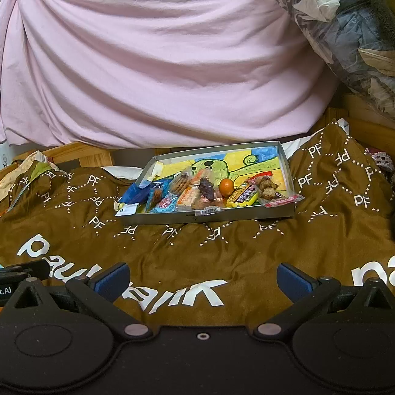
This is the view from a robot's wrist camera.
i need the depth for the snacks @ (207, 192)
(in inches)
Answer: 17.0 inches
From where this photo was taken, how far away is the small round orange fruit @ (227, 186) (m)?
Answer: 0.432 metres
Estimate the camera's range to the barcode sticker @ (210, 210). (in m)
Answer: 0.391 metres
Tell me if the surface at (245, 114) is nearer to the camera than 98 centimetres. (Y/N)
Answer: Y
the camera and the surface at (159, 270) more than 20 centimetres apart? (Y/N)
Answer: Y
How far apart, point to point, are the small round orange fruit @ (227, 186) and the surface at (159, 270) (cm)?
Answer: 19.9 centimetres
